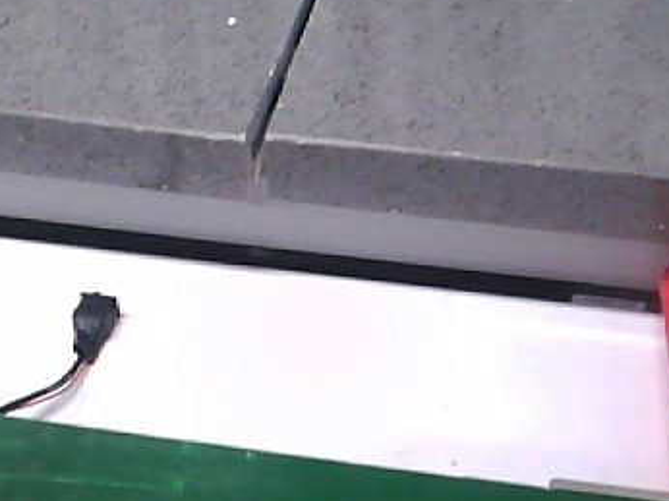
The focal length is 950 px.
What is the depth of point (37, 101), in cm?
49.3
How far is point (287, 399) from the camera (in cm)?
47.6
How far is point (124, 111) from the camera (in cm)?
48.6
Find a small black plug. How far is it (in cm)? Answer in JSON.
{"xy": [97, 314], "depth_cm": 50.1}
